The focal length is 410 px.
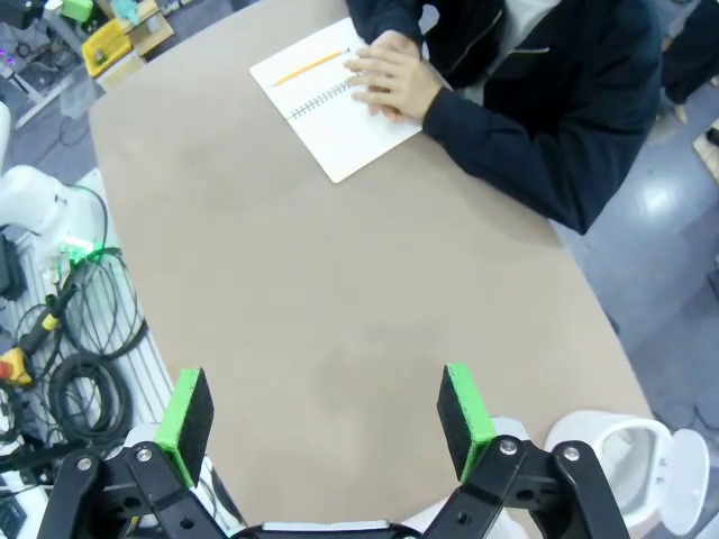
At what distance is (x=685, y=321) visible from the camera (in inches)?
52.32

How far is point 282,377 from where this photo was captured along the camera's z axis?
53.4cm

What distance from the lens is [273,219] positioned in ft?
1.895

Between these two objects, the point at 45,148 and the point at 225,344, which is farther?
the point at 45,148

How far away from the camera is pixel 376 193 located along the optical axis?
57.4cm

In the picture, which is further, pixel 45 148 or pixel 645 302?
pixel 45 148

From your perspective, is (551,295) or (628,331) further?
(628,331)

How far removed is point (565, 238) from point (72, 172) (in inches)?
91.39

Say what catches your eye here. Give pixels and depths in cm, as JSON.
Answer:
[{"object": "notebook", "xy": [333, 101], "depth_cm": 60.6}]

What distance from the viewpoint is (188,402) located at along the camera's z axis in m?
0.109

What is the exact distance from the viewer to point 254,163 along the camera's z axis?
0.598 m

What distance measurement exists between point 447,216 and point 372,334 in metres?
0.194

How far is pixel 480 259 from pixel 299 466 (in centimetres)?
37.4

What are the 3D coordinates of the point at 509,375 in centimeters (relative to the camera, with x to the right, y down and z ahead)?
(20.0, 12.8, 51.3)

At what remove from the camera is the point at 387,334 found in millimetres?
536

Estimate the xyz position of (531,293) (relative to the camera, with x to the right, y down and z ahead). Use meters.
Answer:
(0.237, 0.019, 0.532)

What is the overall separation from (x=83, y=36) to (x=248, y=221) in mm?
2195

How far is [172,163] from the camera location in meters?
0.611
